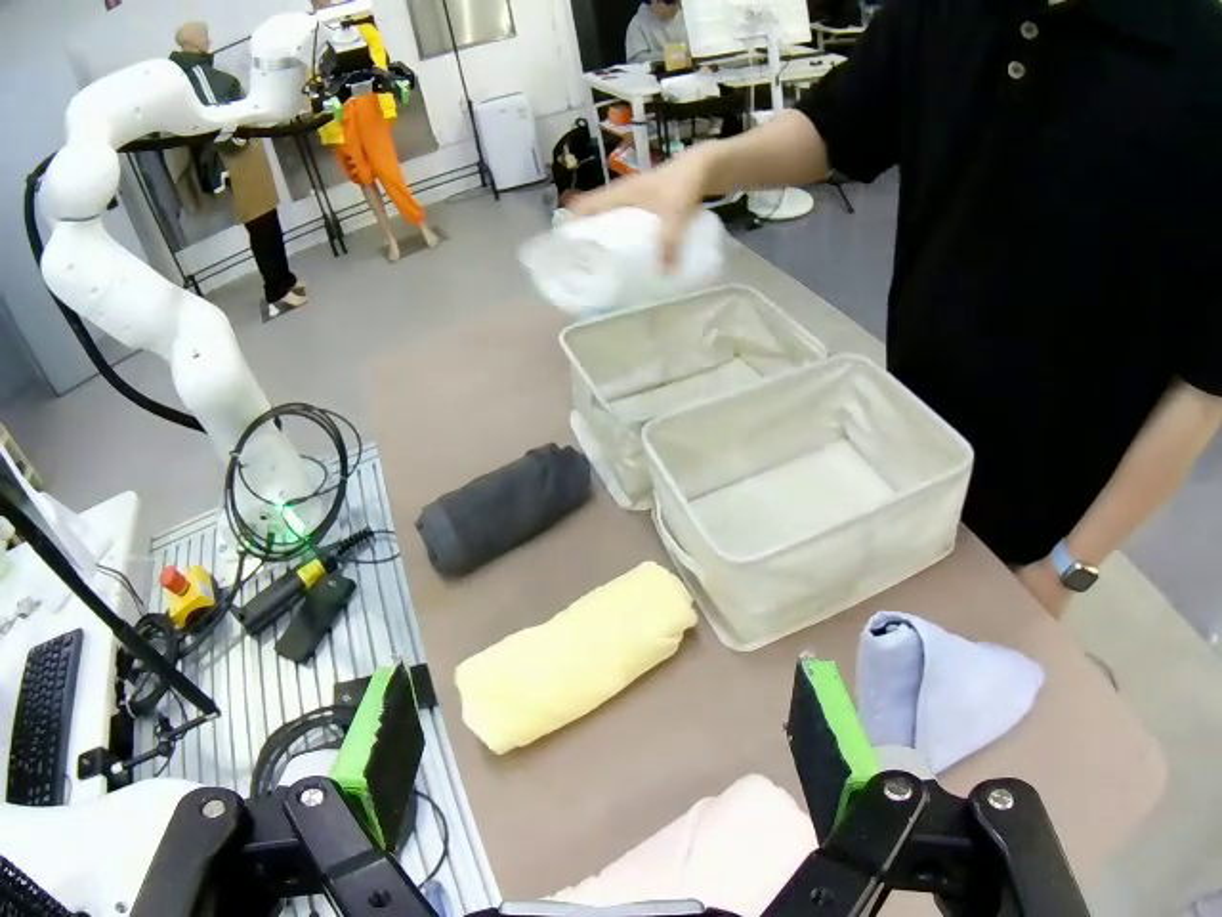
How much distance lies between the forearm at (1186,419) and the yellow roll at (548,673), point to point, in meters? Straight line: 0.641m.
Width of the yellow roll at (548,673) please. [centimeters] 9.0cm
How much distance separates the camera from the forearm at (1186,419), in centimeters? 48.0cm, roughly.
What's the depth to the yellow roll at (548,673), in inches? Looks like 23.6in.
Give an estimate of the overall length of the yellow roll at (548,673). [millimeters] That's around 237mm.
